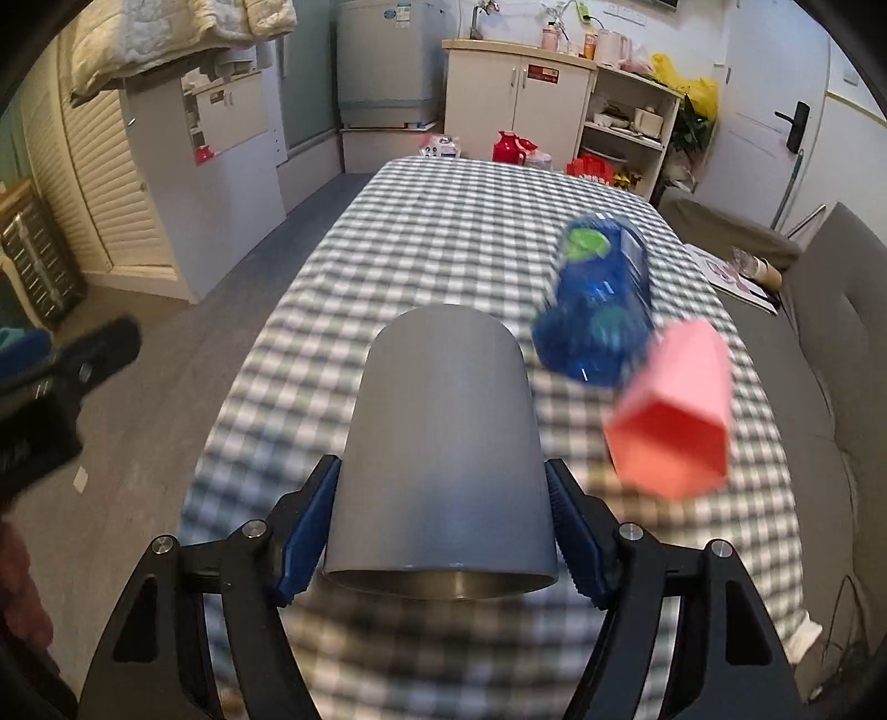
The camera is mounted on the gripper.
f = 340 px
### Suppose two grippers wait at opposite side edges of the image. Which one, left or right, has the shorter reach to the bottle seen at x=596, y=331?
Right

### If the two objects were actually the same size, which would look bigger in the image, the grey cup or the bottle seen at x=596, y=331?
The grey cup

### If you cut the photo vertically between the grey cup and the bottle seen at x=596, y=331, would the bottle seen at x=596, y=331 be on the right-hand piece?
Yes

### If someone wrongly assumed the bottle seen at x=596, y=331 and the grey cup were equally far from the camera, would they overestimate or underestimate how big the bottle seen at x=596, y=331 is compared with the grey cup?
Underestimate

